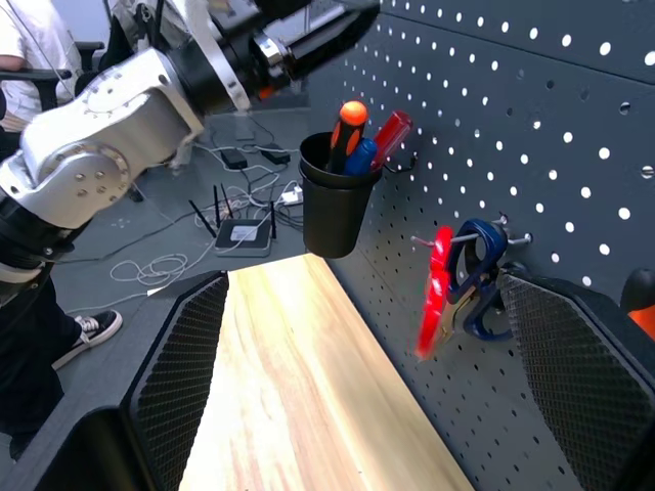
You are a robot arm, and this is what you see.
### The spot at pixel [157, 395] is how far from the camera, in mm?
64 mm

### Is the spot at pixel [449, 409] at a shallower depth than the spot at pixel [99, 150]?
no

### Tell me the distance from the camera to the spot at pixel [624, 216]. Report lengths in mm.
191 mm

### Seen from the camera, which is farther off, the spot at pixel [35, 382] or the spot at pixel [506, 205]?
the spot at pixel [35, 382]

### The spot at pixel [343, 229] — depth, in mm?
396 mm

